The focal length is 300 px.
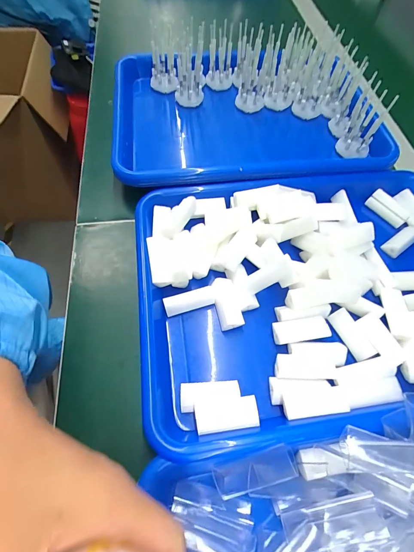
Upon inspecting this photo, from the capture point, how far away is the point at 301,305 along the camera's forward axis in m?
0.262

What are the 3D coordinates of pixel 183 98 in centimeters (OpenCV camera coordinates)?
(-3.2, -24.1, 40.2)

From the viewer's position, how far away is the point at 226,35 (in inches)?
15.77

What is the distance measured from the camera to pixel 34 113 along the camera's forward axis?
79.8 centimetres

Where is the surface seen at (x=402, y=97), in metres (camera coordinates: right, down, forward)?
(0.613, -0.560, 0.931)

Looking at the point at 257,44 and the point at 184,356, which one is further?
the point at 257,44

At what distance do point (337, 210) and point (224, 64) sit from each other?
0.909ft

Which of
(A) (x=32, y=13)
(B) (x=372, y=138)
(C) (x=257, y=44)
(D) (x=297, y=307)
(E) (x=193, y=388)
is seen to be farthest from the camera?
(A) (x=32, y=13)

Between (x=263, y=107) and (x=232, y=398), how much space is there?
377mm

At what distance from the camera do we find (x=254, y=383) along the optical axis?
0.240 metres

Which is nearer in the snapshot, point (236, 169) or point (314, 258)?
point (314, 258)

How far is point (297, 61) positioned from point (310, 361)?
391 millimetres

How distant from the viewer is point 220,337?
26.3 centimetres

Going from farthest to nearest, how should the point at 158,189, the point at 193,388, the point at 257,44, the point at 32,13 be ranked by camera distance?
1. the point at 32,13
2. the point at 257,44
3. the point at 158,189
4. the point at 193,388

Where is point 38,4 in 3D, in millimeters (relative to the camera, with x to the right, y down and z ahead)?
(-489, -787, 861)

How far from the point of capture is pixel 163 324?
0.869 feet

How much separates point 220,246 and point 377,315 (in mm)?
153

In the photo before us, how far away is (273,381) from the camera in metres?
0.237

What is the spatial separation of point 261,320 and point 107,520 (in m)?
0.180

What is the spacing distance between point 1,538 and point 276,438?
15.3cm

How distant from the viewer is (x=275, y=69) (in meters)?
0.398

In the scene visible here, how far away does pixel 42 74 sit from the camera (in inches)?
32.24
